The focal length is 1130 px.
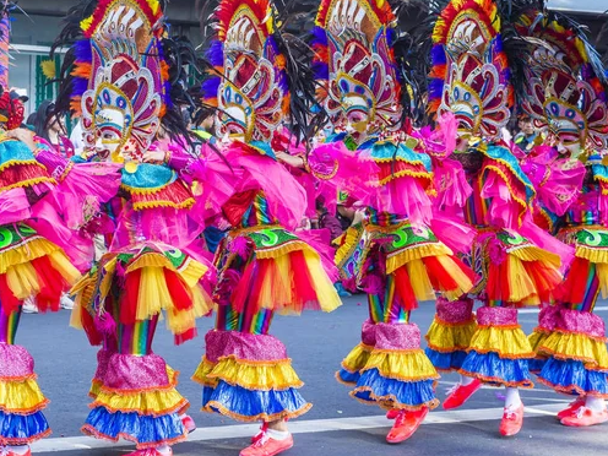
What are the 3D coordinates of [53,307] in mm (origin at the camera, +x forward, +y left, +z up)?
(5046, 1125, -355)

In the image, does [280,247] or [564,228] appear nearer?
[280,247]

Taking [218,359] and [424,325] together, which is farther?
[424,325]

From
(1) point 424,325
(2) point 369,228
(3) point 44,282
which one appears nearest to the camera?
(3) point 44,282

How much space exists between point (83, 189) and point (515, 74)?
8.28ft

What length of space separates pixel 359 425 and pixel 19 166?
2.41 metres

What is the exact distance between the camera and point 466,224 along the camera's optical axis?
5.95m

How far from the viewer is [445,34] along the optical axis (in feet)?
19.7

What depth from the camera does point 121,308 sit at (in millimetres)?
4923

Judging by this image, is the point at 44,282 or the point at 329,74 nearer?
the point at 44,282

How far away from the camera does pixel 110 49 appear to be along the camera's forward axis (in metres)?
4.96

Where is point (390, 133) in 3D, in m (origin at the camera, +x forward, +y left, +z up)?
(5.67, -0.43, 0.48)

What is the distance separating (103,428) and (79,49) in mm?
1684

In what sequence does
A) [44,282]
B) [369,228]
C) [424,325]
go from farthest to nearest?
1. [424,325]
2. [369,228]
3. [44,282]

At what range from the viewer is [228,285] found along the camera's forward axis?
5275 mm

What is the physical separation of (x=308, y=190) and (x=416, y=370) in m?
1.04

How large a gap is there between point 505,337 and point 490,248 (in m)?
0.48

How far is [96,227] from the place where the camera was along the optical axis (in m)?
5.12

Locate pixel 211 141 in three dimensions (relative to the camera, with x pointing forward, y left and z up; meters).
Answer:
(5.20, 0.43, 0.40)

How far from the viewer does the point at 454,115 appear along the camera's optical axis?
5.92 metres

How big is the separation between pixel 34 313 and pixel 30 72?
11.9 feet

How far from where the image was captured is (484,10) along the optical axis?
5900 millimetres

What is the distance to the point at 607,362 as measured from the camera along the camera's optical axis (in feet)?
20.3
